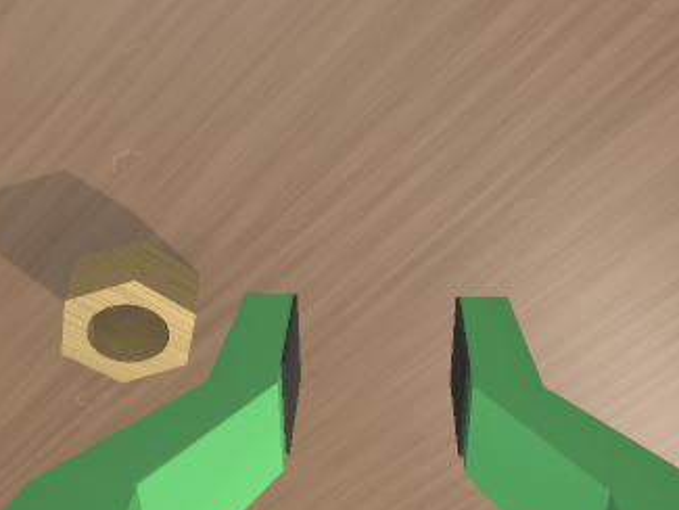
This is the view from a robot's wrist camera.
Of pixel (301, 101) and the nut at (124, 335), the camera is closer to pixel (301, 101).
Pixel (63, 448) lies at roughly 308 mm from the camera.
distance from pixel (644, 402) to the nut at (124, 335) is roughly 214 mm
